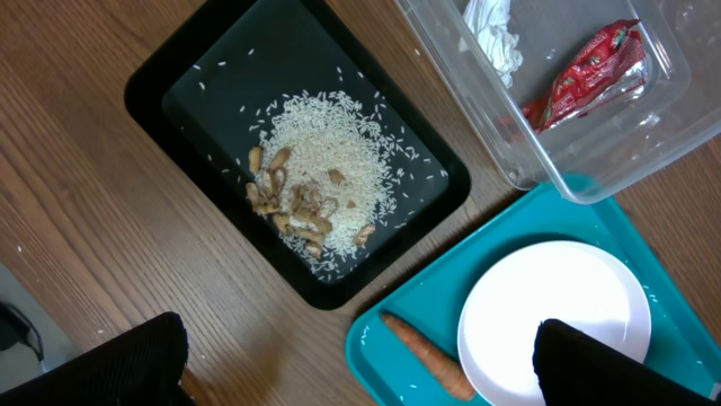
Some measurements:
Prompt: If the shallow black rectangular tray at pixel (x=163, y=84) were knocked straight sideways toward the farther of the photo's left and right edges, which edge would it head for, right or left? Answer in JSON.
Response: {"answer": "right"}

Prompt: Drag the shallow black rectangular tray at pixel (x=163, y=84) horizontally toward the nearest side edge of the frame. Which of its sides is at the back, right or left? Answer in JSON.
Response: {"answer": "right"}

